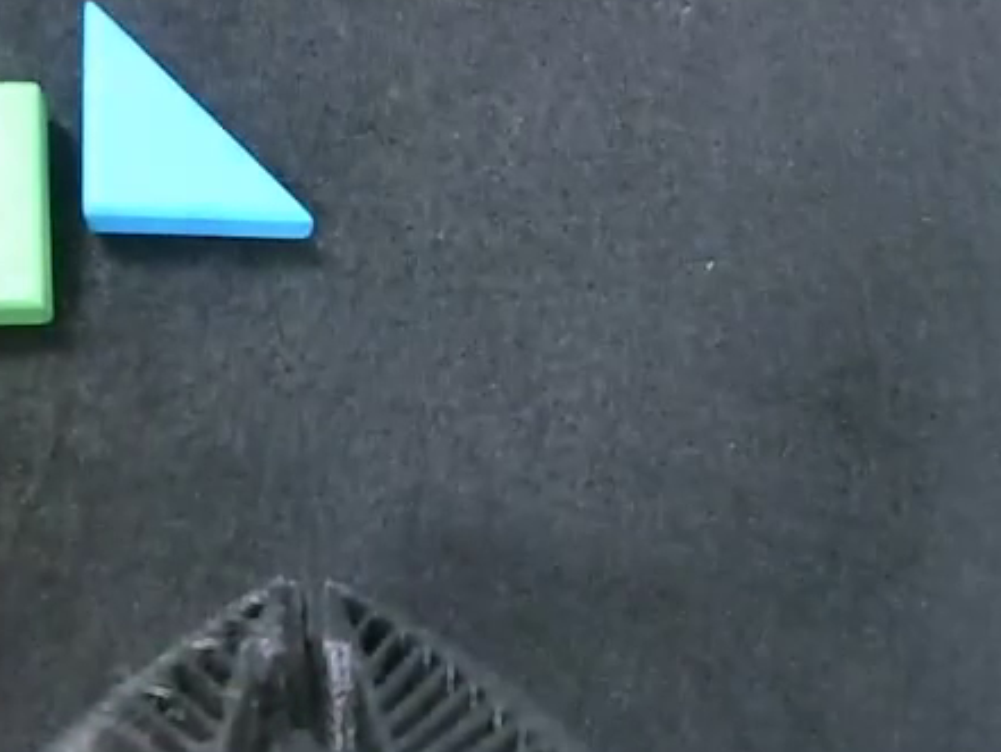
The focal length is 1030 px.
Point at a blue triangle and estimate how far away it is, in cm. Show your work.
Position in the image: (164, 173)
Edge pixels: (90, 226), (205, 110)
Span in pixels = sqrt((205 - 90)^2 + (226 - 110)^2) = 163 px
Real span ≈ 2.5 cm
Depth = focal length * real span / span in pixels = 1030 * 2.5 / 163 = 15.8 cm
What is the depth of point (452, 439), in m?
0.168
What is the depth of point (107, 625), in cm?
15.4
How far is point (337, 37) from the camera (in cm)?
17.7
